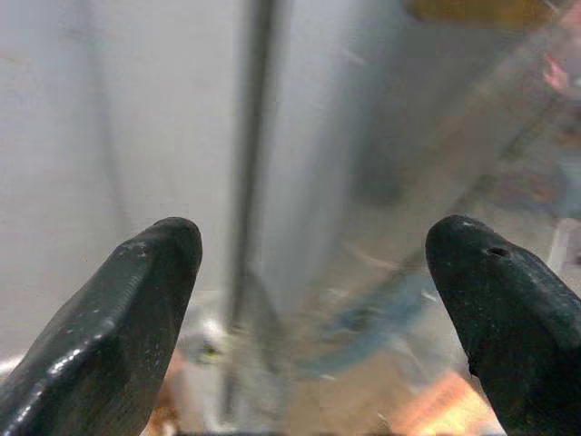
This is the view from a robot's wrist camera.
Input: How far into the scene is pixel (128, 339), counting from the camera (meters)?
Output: Around 0.061 m
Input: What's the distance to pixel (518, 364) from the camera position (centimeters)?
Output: Around 6.5 cm
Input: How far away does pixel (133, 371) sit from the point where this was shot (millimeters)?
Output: Around 63 mm
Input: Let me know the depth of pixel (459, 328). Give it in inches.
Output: Around 3.3 in
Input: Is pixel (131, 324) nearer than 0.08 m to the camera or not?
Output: Yes
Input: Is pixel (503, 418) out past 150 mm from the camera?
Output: No
